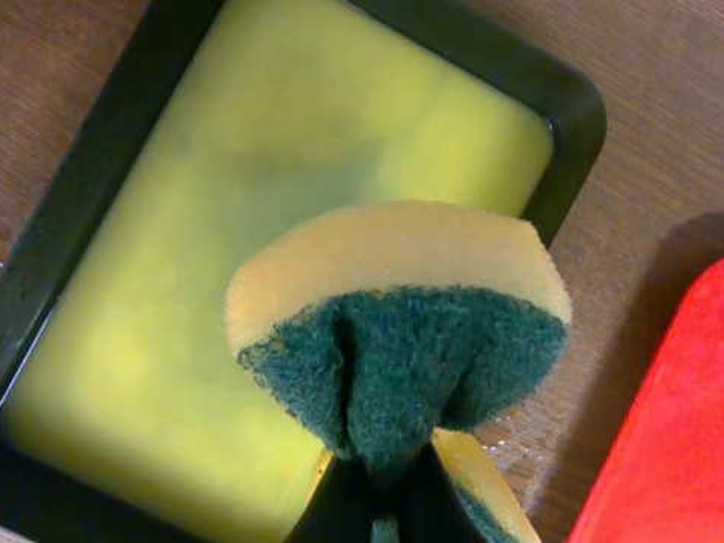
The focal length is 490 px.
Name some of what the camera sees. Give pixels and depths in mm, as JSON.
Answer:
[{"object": "folded sponge", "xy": [397, 332], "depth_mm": 64}, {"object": "black tray", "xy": [570, 121], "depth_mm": 216}]

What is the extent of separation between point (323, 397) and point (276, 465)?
18.5 cm

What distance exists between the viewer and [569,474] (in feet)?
0.795

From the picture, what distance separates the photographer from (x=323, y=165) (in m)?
0.235

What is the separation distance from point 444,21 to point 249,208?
0.122 m

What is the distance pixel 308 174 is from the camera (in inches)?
9.25

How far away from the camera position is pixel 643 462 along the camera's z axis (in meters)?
0.241

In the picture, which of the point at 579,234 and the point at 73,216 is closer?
the point at 73,216

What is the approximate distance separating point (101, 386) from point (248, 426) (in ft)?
0.228

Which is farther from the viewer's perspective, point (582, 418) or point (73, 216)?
point (582, 418)

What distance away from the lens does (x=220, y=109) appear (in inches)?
9.19

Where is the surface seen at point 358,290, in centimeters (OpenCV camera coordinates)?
(0.0, 0.2, 6.0)

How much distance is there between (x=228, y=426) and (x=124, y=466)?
0.051m

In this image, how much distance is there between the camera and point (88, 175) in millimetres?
209

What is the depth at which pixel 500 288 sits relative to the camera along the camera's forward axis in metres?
0.062

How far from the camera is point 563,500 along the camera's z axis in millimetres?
242

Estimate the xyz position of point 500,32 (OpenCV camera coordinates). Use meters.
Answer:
(0.058, -0.100, 0.201)
